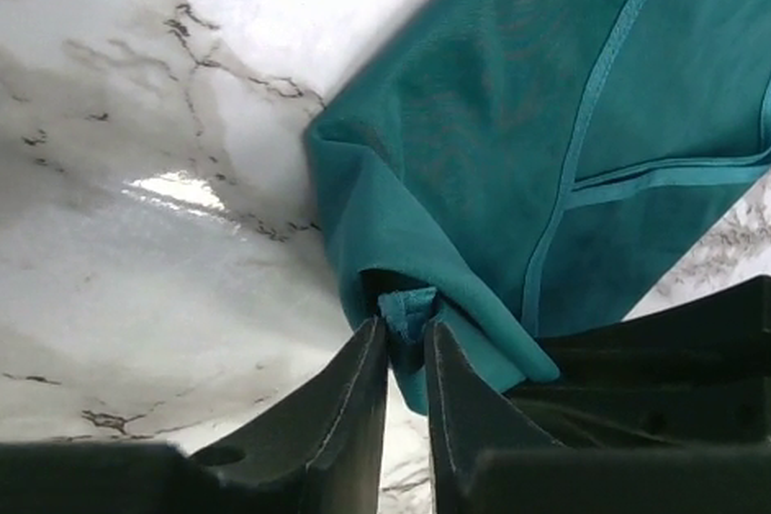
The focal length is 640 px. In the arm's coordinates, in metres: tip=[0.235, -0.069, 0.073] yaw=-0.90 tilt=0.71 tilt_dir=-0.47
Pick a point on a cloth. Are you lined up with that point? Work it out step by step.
Cloth: at (572, 112)
Going straight down, the gripper lands at: (359, 291)
Error right in the picture ≈ 0.116 m
Error up in the picture ≈ 0.008 m
Picture right, in the arm's axes = (cos(yaw), sin(yaw)) = (cos(-0.90), sin(-0.90)) = (0.622, -0.783)
Picture up, in the arm's axes = (-sin(yaw), cos(yaw)) = (0.783, 0.622)
Move = error right * picture right + error up * picture up = 0.116 * (0.622, -0.783) + 0.008 * (0.783, 0.622) = (0.078, -0.086) m
Target = tip + move = (0.235, -0.069) + (0.078, -0.086) = (0.313, -0.155) m
Length of the move = sqrt(0.078^2 + (-0.086)^2) = 0.116 m
Lined up (within 0.02 m)? 0.116 >= 0.02, so no
